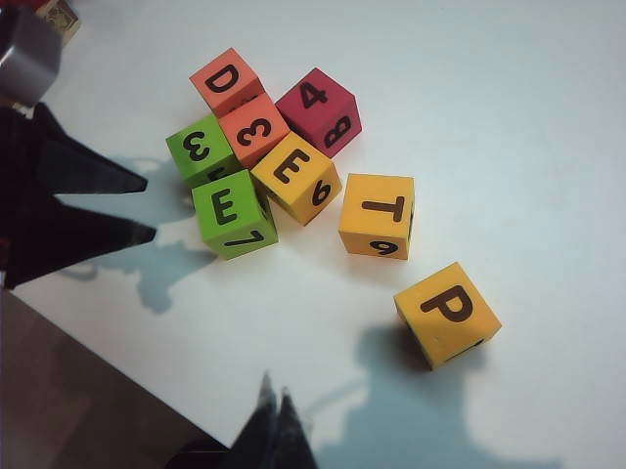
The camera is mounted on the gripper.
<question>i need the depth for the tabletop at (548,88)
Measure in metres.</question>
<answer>I'd say 0.394 meters.</answer>
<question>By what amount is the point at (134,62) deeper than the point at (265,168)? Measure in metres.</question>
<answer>The point at (134,62) sits 0.154 meters further back.</answer>
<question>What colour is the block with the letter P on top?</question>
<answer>The block with the letter P is yellow-orange.</answer>
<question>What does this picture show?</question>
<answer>Several colourful cubes marked with letters and numbers sit on a white surface, with dark gripper fingers reaching in from the left and the bottom.</answer>
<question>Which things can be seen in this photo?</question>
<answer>Coloured letter and number blocks, a white table, black gripper fingers</answer>
